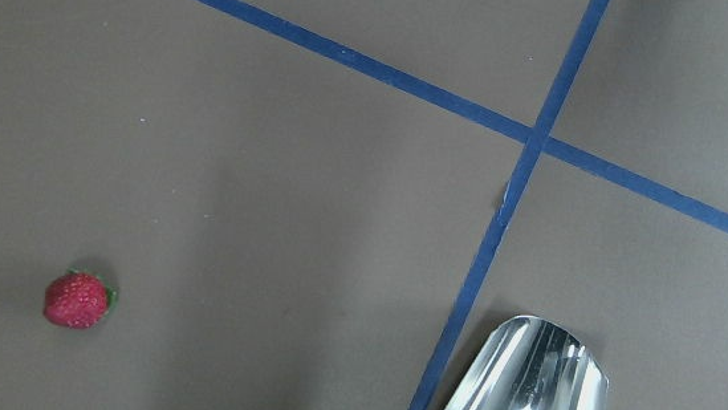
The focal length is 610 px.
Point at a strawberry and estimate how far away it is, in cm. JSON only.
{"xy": [78, 301], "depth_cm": 33.3}
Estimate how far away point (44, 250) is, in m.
0.354
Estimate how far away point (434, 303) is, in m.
0.355
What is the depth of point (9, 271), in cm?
35.4
